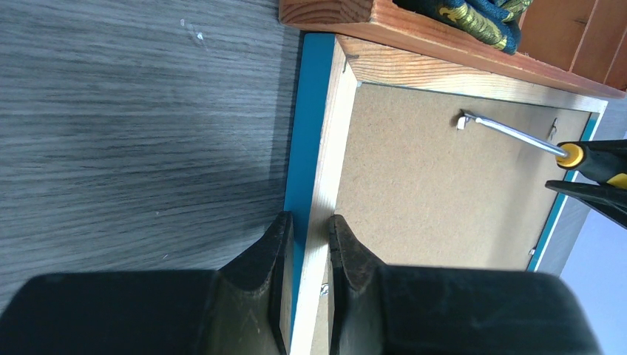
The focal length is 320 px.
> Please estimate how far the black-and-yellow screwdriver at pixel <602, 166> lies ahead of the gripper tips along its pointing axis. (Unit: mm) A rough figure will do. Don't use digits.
seventy-four millimetres
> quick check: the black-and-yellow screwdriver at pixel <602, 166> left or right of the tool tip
right
